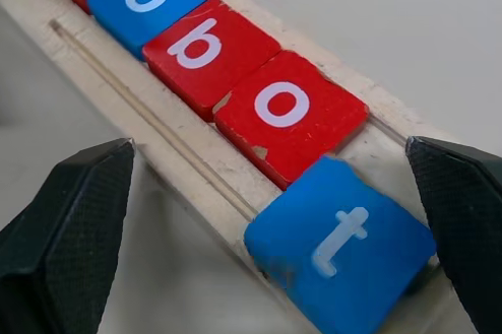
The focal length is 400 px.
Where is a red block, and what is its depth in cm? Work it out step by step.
Position in the image: (286, 115)
Opposite edges: (249, 157), (325, 78)
Size in the image = √((325 − 249)² + (157 − 78)²) = 110 px
Physical size ≈ 3.1 cm
Distance from the camera = focal length × physical size ÷ size in the image = 400 × 3.1 ÷ 110 = 11.3 cm
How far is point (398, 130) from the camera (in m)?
0.110
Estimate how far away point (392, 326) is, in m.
0.087
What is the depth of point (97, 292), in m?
0.074
